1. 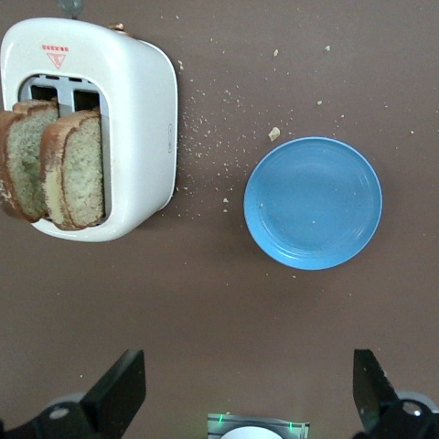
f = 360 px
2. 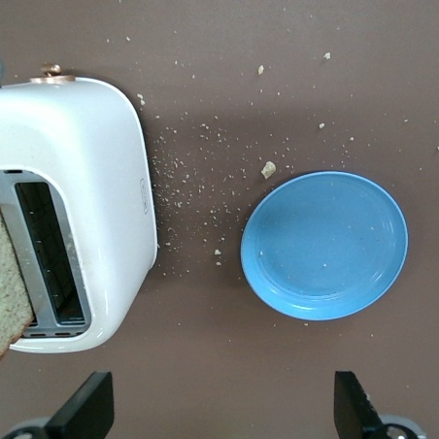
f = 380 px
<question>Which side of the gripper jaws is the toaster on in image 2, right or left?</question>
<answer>Left</answer>
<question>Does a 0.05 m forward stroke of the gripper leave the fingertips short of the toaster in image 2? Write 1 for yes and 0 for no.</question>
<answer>1</answer>
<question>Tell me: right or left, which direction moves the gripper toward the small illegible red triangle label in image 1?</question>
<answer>Left</answer>
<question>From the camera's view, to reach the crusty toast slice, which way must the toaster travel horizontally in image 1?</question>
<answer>Left</answer>
